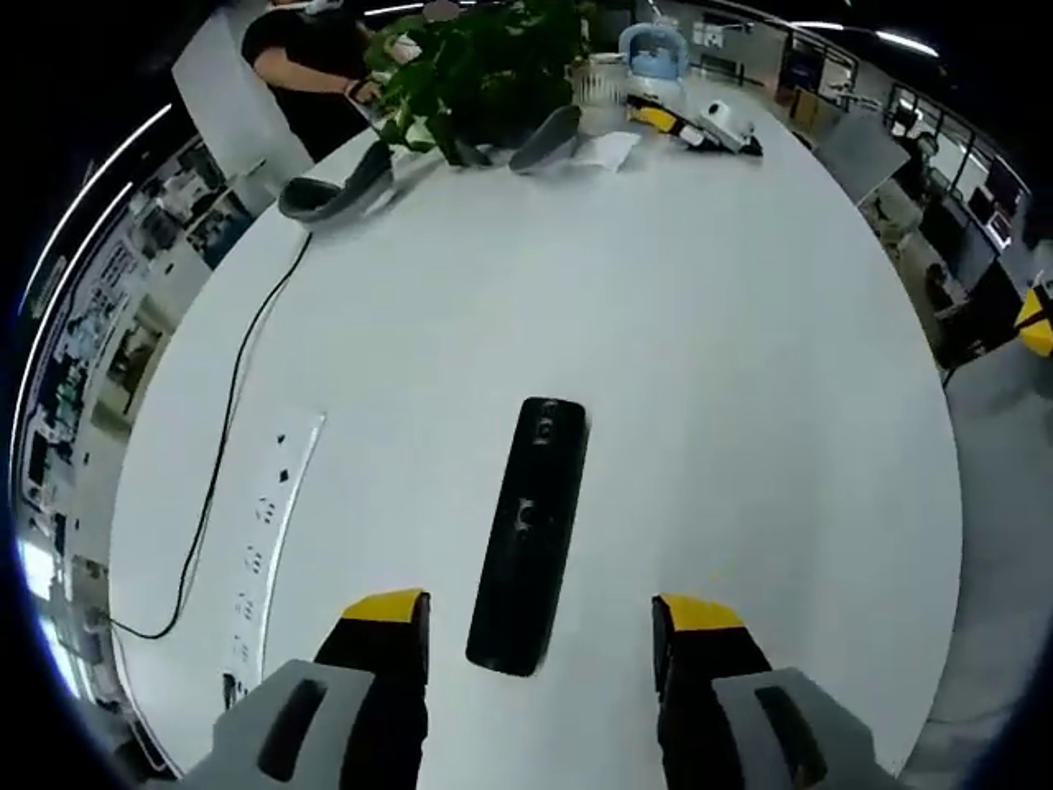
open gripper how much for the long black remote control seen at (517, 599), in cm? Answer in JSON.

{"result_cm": 4.0}

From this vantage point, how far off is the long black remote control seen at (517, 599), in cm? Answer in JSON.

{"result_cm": 15.6}

